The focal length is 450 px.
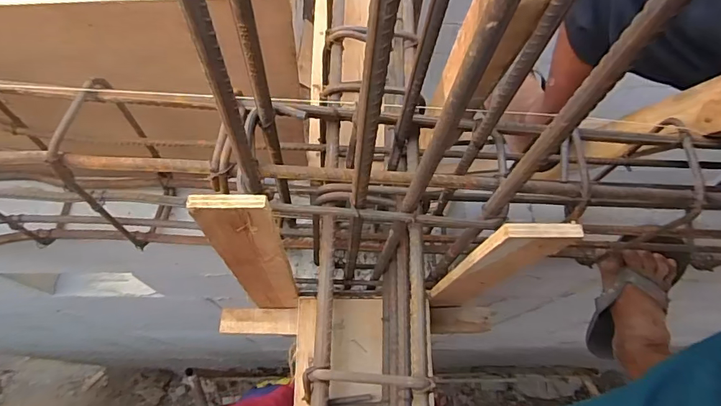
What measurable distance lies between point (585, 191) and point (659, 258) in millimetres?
266

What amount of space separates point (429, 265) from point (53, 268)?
2.173 feet

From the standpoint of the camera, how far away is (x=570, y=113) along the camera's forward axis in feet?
0.859

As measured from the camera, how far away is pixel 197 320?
1430mm

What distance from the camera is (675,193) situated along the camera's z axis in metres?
0.443

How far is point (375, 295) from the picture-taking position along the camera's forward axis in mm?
640

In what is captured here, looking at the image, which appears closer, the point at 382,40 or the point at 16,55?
the point at 382,40

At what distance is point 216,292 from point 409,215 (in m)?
0.748

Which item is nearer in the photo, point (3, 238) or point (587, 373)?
point (3, 238)

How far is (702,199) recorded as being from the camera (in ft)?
1.443

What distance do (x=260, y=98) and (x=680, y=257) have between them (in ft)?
1.937

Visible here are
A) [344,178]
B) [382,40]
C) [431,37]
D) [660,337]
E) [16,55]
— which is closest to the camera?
[382,40]

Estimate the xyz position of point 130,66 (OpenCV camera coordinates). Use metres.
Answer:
(-0.260, -0.154, 0.511)

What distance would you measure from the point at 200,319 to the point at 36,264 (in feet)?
2.232

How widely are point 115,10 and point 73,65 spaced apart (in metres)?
0.096

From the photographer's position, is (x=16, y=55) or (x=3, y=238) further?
(x=3, y=238)

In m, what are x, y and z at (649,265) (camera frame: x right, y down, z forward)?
(0.382, 0.083, 0.597)

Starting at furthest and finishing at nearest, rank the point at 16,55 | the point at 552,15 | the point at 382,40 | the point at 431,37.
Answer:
the point at 16,55 > the point at 431,37 > the point at 552,15 > the point at 382,40

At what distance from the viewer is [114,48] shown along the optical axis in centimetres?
48.8

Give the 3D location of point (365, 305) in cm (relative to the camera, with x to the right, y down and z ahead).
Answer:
(0.7, 14.3, 63.1)

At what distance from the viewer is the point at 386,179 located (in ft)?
1.413

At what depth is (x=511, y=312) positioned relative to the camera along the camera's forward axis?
4.261 feet

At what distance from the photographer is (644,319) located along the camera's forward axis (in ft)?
1.969
